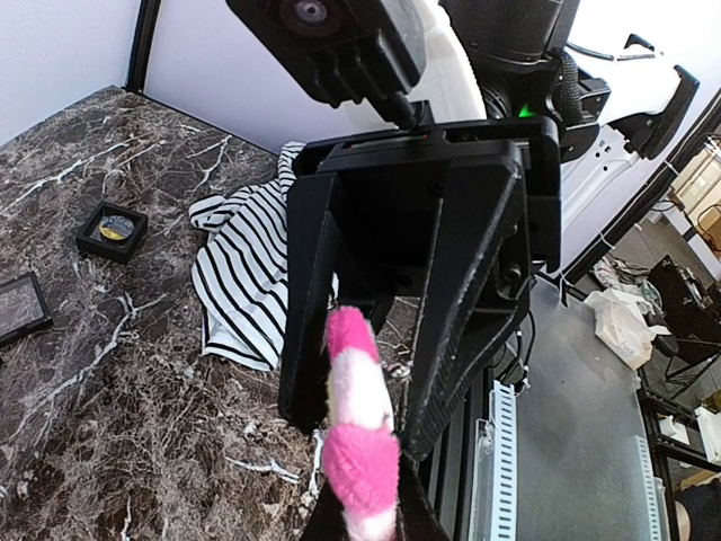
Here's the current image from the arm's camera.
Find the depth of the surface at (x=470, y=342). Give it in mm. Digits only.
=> 119
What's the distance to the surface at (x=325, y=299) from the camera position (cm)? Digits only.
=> 11.4
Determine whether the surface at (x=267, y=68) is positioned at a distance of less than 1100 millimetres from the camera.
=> Yep
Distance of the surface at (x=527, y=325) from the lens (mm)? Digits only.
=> 615
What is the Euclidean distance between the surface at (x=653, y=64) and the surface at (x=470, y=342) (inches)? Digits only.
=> 14.2
